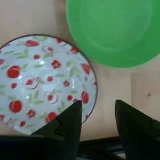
Input: distance left right from fingers to the speckled white bowl at (x=40, y=85)?
[a] right: 62 millimetres
[b] left: 62 millimetres
Output: b
Input: How much farther forward along the gripper's pointing direction is the speckled white bowl at (x=40, y=85) than the fingertips?
[a] 75 millimetres
[b] 141 millimetres
[c] 40 millimetres
[d] 264 millimetres
Output: a
